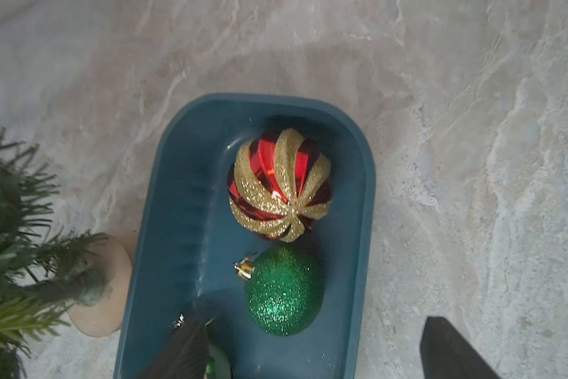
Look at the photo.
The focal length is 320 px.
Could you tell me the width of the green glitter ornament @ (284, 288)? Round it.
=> 6 cm.
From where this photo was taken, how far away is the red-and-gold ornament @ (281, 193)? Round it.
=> 20 cm.
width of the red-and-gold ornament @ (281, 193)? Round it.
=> 7 cm.
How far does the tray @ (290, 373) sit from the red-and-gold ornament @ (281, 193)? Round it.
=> 15 cm.
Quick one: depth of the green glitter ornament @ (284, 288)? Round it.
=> 22 cm.
